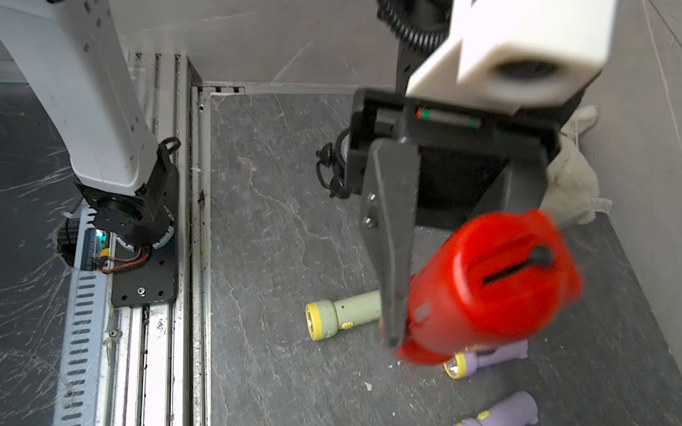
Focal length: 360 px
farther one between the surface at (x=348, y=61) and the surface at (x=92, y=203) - The surface at (x=348, y=61)
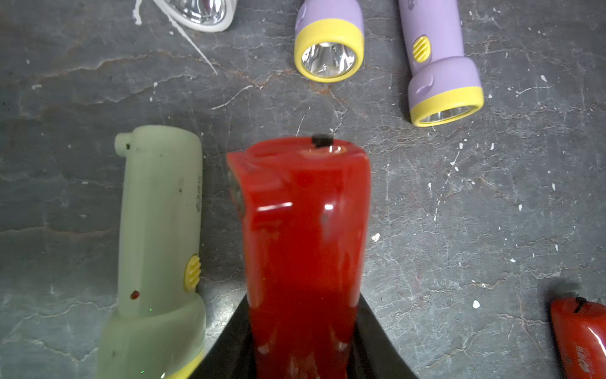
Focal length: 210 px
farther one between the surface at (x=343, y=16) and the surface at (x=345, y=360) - The surface at (x=343, y=16)
